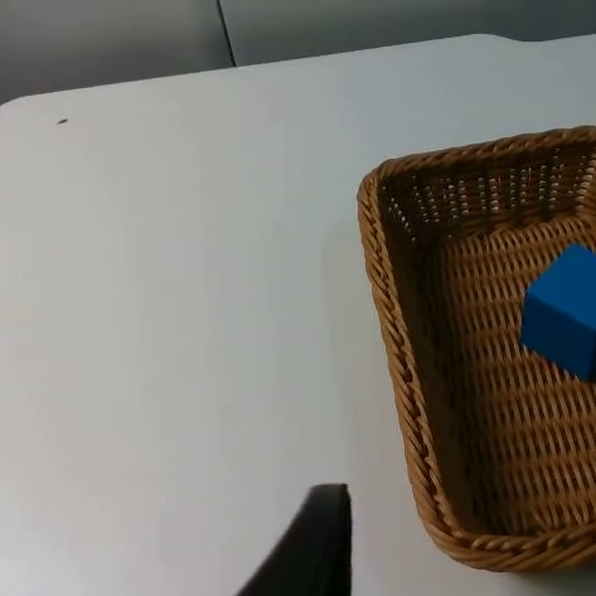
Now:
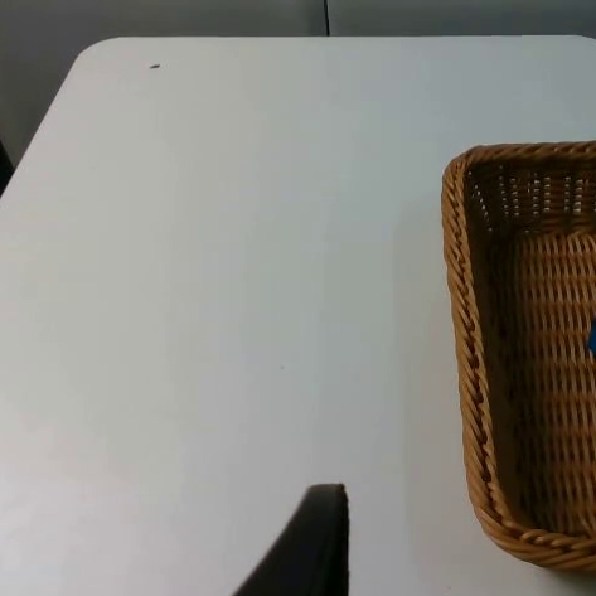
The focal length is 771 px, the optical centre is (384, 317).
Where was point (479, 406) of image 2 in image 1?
[417, 420]
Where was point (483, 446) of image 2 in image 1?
[425, 460]
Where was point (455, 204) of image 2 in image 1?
[372, 221]
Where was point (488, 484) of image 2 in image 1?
[434, 497]
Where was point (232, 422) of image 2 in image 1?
[178, 472]
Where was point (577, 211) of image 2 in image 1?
[495, 209]
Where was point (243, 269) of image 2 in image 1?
[173, 314]
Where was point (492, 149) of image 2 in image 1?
[401, 161]
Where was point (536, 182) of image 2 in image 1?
[450, 186]
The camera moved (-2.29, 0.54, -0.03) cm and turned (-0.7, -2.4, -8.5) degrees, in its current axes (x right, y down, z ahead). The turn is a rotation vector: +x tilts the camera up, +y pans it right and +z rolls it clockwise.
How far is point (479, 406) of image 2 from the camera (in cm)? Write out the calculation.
In image 1: (417, 420)
Lens distortion: small
With the camera's turn undone = (417, 420) rotated by (0.7, 2.4, 8.5) degrees = (434, 417)
Disparity in x = 434 − 479 = -45 px
Pixels from centre = 434 − 384 = 50 px
Depth = (focal length × move right − pixels from centre × move ahead) / disparity = (771 × (-2.29) − 50 × (-0.03)) / (-45) = (-1765.59 − (-1.5)) / (-45) = -1764.09 / (-45) = 39.2 cm
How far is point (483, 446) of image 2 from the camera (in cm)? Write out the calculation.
In image 1: (425, 460)
Lens distortion: small
With the camera's turn undone = (425, 460) rotated by (0.7, 2.4, 8.5) degrees = (436, 458)
Disparity in x = 436 − 483 = -47 px
Pixels from centre = 436 − 384 = 52 px
Depth = (focal length × move right − pixels from centre × move ahead) / disparity = (771 × (-2.29) − 52 × (-0.03)) / (-47) = (-1765.59 − (-1.56)) / (-47) = -1764.03 / (-47) = 37.5 cm
